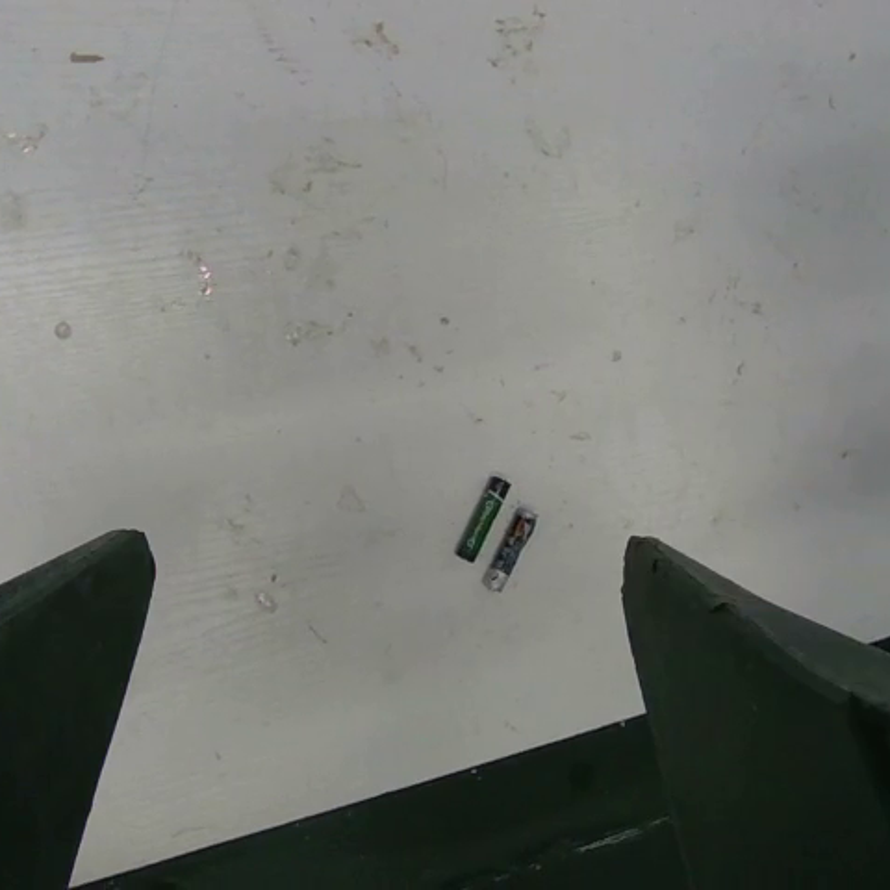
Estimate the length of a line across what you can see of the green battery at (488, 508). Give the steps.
True size: about 4.3 cm
Edge pixels: (463, 559), (503, 479)
Size in the image = sqrt((503 - 463)^2 + (559 - 479)^2) = 89 px
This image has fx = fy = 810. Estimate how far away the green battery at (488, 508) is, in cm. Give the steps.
Distance = focal length * true size / size in the image = 810 * 4.3 / 89 = 39.1 cm
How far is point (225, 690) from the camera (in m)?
0.36
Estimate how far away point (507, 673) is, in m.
0.41
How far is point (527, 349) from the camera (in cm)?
39.3
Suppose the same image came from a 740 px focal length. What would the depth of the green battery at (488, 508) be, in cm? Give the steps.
Distance = focal length * true size / size in the image = 740 * 4.3 / 89 = 35.8 cm
